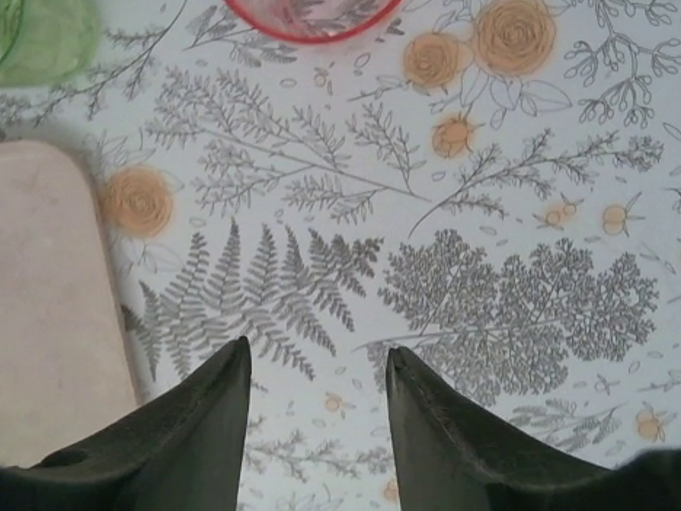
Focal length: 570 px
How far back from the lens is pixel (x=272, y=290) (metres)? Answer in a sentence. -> I'd say 0.320 m.
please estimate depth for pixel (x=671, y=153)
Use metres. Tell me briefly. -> Somewhere near 0.290 m.
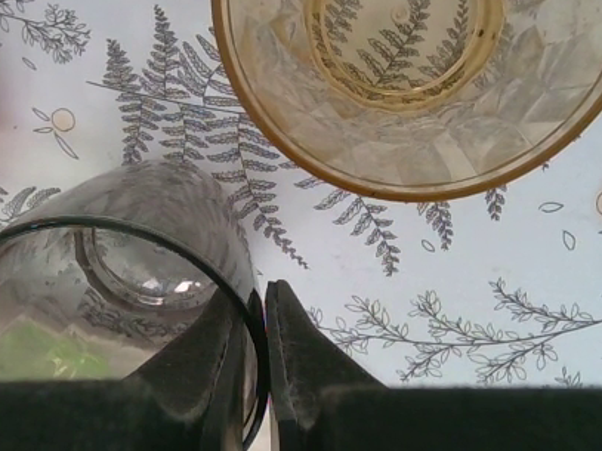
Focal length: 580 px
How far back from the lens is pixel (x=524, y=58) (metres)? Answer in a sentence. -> I'd say 0.170 m.
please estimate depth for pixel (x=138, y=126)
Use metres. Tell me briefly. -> Somewhere near 0.192 m.
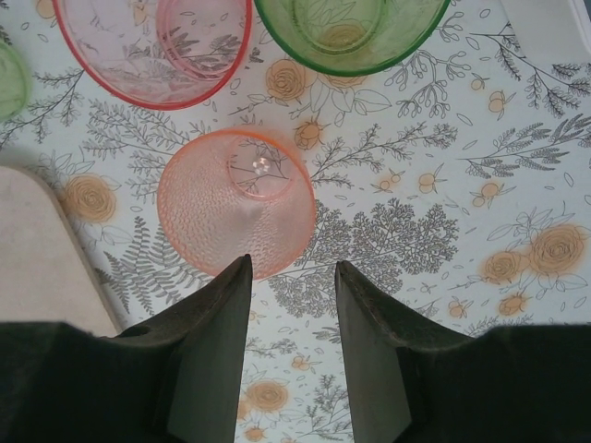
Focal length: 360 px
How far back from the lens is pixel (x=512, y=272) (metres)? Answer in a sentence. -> I'd say 0.290 m.
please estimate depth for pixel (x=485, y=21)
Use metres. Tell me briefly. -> Somewhere near 0.225 m.
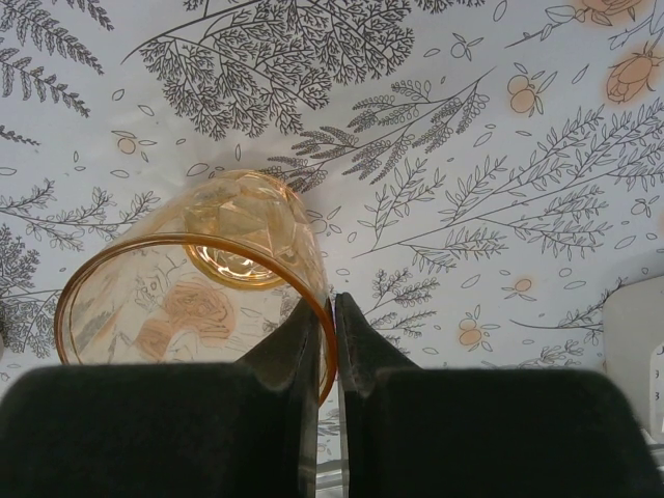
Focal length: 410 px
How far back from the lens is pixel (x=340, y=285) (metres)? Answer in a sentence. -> I'd say 0.218 m.
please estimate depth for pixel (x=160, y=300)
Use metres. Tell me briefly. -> Somewhere near 0.165 m.
